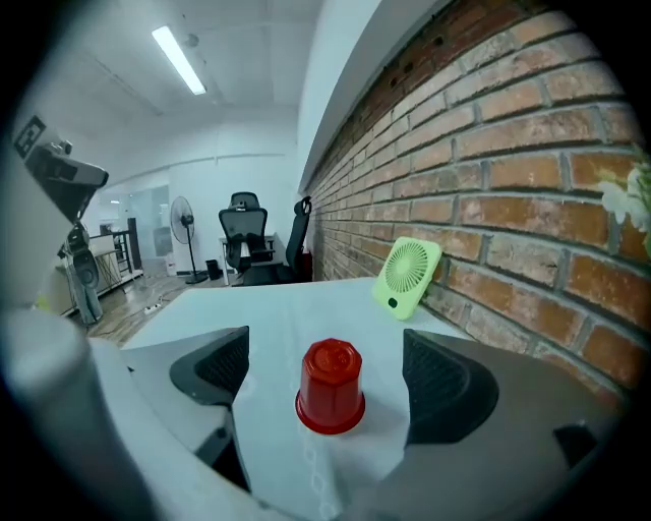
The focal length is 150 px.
### point (223, 240) vs the red cup at (331, 385), which is further away
point (223, 240)

### If you stretched a string from the red cup at (331, 385) straight to point (314, 258), how long would it be?
approx. 5.4 feet

### Distance, point (307, 324) to point (205, 211)?
approx. 10.0 feet

### How far is point (215, 220) from where the picture was taken?
approx. 7.7 feet

